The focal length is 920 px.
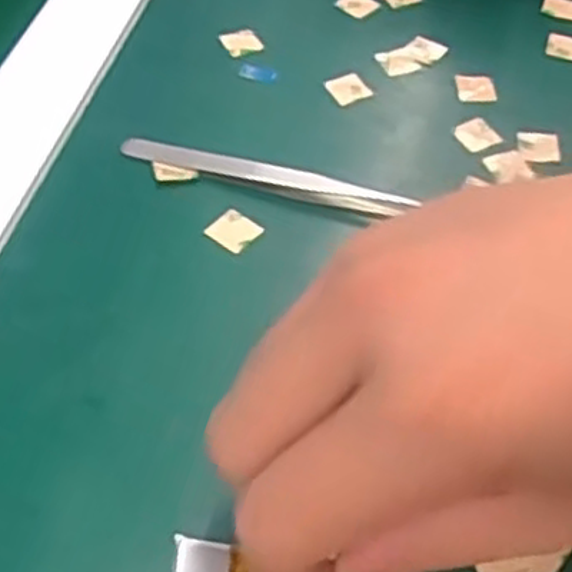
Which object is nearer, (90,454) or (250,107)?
(90,454)

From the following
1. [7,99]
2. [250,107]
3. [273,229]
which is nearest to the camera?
[273,229]

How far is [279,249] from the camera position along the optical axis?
1.052 feet

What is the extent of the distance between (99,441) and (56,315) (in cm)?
5.1

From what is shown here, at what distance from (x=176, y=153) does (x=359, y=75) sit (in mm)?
90

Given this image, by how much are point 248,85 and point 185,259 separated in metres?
0.096

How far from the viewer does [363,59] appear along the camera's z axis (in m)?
0.386

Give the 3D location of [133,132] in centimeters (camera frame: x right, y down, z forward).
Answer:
(-5.9, -6.0, 35.0)

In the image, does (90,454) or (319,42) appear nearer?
(90,454)

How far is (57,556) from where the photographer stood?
0.817 feet

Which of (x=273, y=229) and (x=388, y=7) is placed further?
(x=388, y=7)

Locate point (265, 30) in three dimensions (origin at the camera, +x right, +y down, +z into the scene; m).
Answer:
(-0.009, -0.111, 0.395)

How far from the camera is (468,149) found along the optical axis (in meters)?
0.359

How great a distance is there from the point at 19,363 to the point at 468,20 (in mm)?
254

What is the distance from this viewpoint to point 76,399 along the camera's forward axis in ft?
0.911

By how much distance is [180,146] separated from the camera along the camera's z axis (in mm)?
345

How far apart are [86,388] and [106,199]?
80 mm

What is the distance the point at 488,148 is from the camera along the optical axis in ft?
1.175

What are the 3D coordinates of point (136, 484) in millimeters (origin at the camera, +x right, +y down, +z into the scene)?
(-43, 56, 263)

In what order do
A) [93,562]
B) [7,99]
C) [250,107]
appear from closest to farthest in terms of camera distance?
[93,562] → [250,107] → [7,99]

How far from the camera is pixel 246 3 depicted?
15.83 inches

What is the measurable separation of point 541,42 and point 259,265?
0.180 metres

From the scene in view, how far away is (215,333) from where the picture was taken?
30.0 cm
